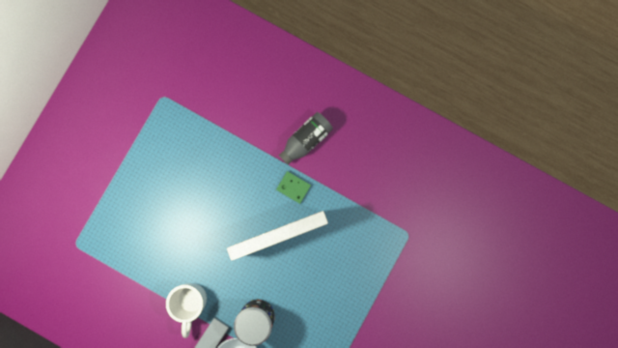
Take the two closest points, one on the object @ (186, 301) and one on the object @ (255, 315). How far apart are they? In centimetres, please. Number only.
7.5
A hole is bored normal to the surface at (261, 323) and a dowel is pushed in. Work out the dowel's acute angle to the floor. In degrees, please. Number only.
90
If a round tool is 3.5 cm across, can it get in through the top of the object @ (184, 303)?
Yes
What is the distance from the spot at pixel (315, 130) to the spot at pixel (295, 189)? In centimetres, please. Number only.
13.8
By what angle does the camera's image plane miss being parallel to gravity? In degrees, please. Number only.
86
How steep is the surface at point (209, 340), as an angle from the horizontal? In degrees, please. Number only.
0
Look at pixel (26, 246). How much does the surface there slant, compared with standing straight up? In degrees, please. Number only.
90
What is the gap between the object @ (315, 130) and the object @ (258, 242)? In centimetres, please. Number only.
11.9
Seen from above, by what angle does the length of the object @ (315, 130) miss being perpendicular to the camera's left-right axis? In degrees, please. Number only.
46
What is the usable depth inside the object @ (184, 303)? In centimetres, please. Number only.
6.6
